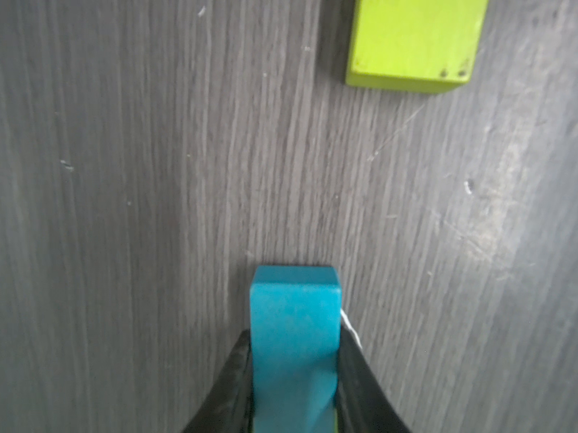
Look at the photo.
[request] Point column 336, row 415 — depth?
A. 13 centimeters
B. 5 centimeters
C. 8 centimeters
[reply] C.
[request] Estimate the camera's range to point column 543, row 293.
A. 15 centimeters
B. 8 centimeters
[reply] B.
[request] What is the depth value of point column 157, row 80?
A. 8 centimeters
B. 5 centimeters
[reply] A.
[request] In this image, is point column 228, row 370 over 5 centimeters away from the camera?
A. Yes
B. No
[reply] A.
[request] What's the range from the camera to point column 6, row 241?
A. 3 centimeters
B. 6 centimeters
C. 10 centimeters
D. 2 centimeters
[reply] C.
